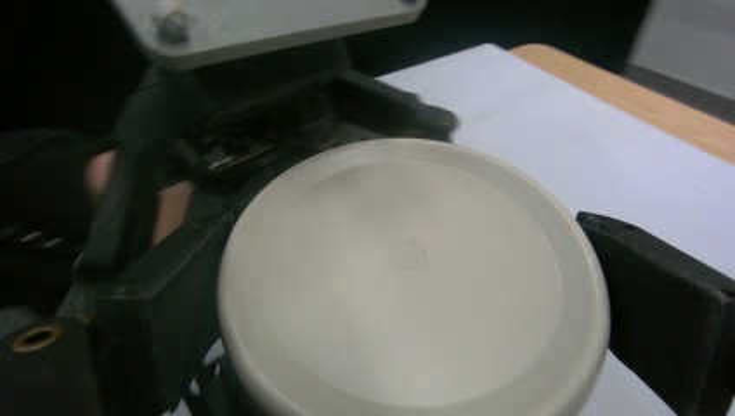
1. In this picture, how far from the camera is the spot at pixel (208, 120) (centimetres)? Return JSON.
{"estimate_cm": 8.7}
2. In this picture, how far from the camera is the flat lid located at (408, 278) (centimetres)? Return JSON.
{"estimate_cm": 7.3}
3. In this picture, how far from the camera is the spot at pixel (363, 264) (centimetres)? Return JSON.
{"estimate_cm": 7.5}
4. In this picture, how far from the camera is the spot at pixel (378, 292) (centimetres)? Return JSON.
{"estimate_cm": 7.1}
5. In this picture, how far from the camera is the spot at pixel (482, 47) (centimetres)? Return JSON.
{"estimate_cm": 55.2}
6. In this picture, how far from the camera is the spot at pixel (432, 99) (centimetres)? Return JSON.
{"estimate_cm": 45.8}
